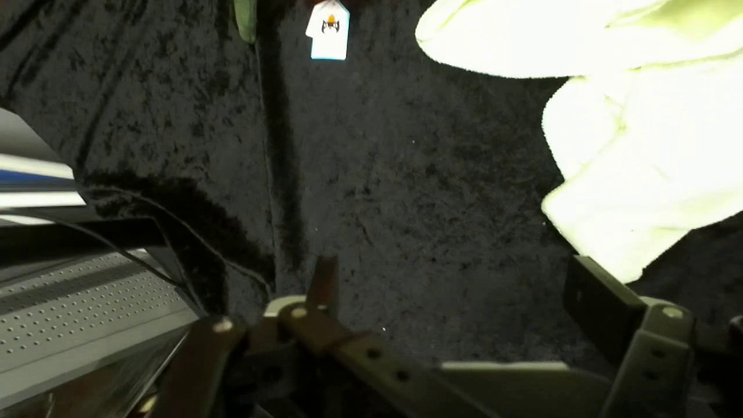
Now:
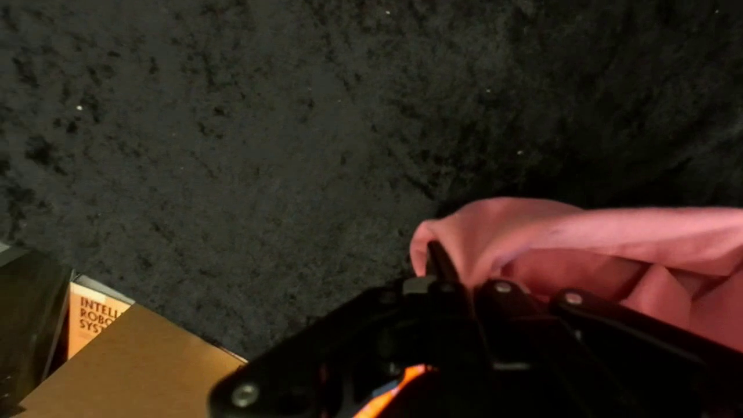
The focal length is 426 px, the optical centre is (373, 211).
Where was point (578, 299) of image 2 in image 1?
on the gripper
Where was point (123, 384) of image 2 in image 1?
out of view
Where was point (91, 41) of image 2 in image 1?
[409, 297]
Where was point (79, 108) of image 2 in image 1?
[383, 329]
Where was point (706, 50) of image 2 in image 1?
out of view
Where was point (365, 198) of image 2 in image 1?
out of view
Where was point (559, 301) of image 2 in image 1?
on the gripper
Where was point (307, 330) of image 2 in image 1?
on the gripper
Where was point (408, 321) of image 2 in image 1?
on the gripper
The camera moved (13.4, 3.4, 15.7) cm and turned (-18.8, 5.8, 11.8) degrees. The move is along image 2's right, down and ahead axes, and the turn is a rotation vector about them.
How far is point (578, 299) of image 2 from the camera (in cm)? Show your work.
Match in image 1: it moves with the camera, so can't triangulate
Depth ≈ 11.9 cm
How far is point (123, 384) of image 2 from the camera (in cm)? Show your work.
Match in image 1: out of view, so can't triangulate
Depth ≈ 60.9 cm
